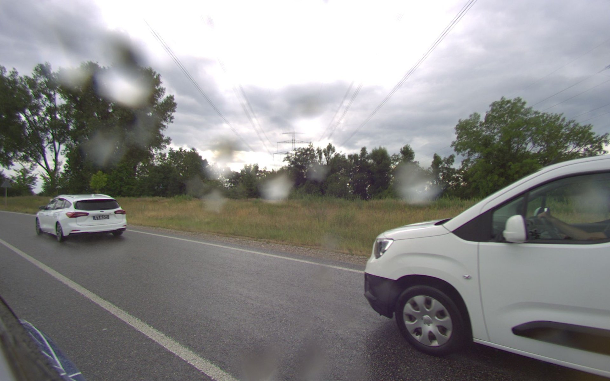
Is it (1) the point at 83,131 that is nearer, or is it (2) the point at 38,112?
(1) the point at 83,131

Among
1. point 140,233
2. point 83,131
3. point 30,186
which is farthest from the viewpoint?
point 83,131

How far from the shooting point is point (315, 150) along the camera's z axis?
55198mm

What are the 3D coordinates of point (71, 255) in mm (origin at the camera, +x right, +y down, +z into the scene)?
(-5670, 1590, 7865)

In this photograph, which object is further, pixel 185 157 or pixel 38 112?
pixel 38 112

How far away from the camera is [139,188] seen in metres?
63.4

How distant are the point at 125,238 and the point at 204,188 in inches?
1840

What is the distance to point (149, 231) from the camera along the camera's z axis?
39.2ft

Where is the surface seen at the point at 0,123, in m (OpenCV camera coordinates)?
(-65.21, -13.94, 68.98)

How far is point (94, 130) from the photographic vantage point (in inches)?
2651

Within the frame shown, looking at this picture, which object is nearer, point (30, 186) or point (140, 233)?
point (140, 233)

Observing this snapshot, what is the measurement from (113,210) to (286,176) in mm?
53725

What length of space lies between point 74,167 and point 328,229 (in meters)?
79.0

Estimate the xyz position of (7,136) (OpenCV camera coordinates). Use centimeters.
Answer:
(-6650, -1166, 7189)

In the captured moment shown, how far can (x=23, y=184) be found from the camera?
1917 inches

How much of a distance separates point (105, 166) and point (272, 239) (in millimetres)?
65935

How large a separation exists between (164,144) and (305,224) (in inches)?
2782

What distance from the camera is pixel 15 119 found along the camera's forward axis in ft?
248

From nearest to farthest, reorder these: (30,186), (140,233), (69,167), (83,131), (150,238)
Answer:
(140,233)
(150,238)
(30,186)
(83,131)
(69,167)

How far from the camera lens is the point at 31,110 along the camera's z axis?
70.2 metres

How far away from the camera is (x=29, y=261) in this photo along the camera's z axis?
6.95 metres

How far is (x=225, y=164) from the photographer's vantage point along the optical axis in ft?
208

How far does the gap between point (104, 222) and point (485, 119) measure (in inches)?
1769
